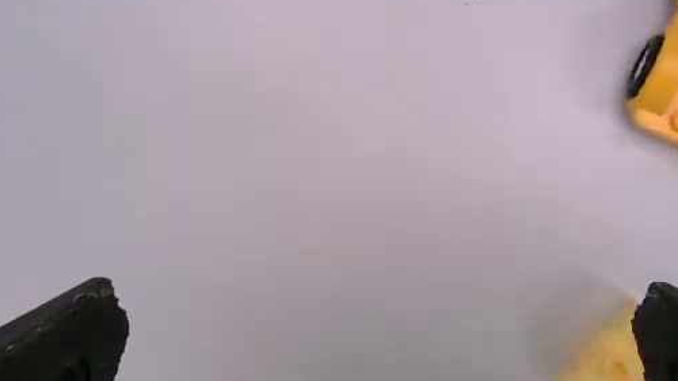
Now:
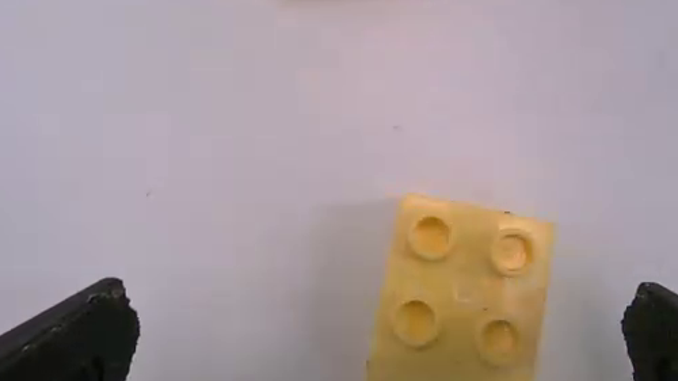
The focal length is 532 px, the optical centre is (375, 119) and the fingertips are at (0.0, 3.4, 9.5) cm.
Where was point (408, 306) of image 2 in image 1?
[614, 363]
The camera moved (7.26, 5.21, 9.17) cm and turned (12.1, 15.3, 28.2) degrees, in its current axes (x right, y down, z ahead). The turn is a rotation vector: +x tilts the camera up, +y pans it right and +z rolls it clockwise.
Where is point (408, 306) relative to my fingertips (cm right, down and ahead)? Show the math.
Same point in image 1: (614, 363)
Lens distortion: small
Without the rotation = (614, 363) rotated by (-12.1, -15.3, -28.2) degrees = (587, 360)
Disparity in x = 587 − 408 = 179 px
Pixels from centre = 587 − 375 = 212 px
Depth = (focal length × move right − pixels from centre × move ahead) ÷ disparity = (532 × 7.26 − 212 × 9.17) ÷ 179 = (3862.32 − 1944.04) ÷ 179 = 1918.28 ÷ 179 = 10.7 cm
Right of the camera = (x − centre x) × depth ÷ focal length = (408 − 375) × 10.7 ÷ 532 = 0.7 cm
Down from the camera = (y − centre y) × depth ÷ focal length = (306 − 119) × 10.7 ÷ 532 = 3.8 cm
Offset = (right, down, depth) − fingertips = (0.7, 3.8, 10.7) − (0.0, 3.4, 9.5) = (0.7, 0.4, 1.2) cm
If I closed now, would that point be between the fingertips? maybe
